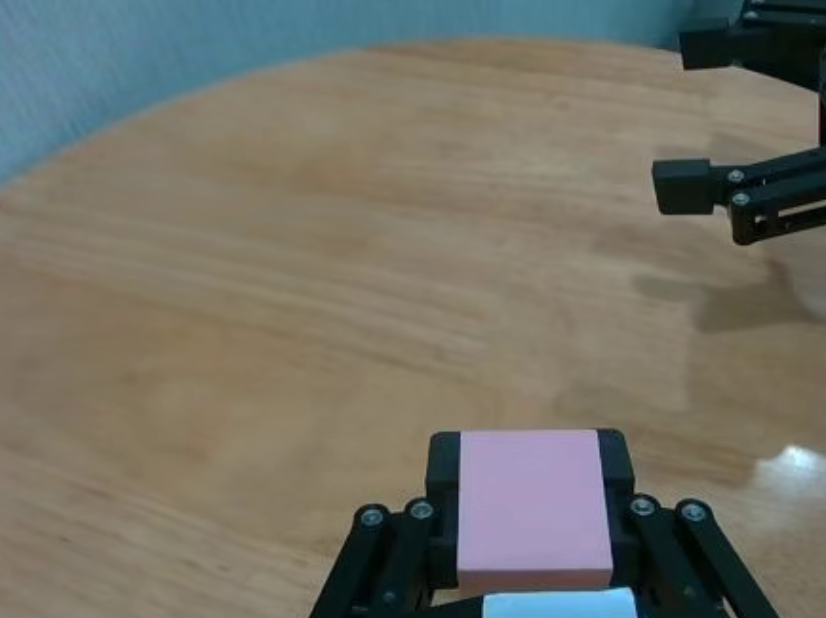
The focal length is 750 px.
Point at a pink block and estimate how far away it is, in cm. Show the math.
Location: (533, 512)
Opposite edges: (459, 513), (604, 509)
Apparent size = sqrt((604 - 459)^2 + (513 - 509)^2) = 145 px
Real size: about 2.8 cm
Distance = focal length * real size / apparent size = 750 * 2.8 / 145 = 14.5 cm
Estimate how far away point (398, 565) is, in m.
0.130
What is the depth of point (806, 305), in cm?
30.0
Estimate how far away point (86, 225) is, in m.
0.356
